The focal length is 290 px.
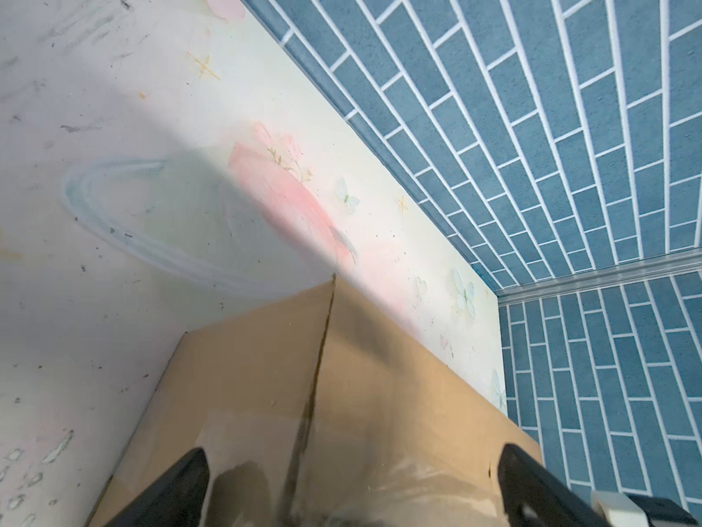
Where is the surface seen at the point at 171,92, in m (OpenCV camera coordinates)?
(-0.153, -0.135, 0.263)

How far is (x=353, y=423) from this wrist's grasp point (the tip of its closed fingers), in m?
0.011

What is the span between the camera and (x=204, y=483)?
0.273ft

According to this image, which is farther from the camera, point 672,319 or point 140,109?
point 672,319

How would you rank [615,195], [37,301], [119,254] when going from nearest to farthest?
[37,301] < [119,254] < [615,195]

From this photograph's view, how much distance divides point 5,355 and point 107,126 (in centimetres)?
15.1

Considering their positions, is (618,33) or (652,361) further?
(652,361)

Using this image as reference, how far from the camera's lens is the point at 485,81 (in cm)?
41.8

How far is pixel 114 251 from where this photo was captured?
0.200 metres

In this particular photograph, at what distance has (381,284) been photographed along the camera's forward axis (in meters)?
0.418

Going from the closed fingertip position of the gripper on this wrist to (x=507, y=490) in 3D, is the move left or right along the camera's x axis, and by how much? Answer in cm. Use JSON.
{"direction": "right", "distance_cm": 4.7}

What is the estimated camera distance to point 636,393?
58.8 centimetres

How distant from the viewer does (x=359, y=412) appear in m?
0.093

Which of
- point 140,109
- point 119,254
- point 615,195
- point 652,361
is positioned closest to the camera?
point 119,254

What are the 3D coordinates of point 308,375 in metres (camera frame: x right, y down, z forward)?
(-0.013, 0.032, 0.088)

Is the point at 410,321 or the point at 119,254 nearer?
the point at 119,254

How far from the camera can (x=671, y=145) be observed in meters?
0.450

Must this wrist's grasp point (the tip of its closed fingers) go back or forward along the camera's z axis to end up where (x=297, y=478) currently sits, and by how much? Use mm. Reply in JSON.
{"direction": "back", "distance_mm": 18}

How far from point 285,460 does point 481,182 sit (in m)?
0.574

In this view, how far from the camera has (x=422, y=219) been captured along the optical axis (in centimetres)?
56.8

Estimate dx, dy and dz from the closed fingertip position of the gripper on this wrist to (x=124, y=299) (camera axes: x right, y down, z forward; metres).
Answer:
(-0.151, -0.036, 0.107)

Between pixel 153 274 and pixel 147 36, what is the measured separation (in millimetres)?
191

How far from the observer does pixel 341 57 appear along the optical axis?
423 millimetres

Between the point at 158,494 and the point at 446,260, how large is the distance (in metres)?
0.593

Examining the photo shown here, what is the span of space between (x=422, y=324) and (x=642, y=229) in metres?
0.500

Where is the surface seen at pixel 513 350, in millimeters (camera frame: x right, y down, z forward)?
(440, 223, 787)

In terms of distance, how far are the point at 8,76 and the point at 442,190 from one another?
21.68 inches
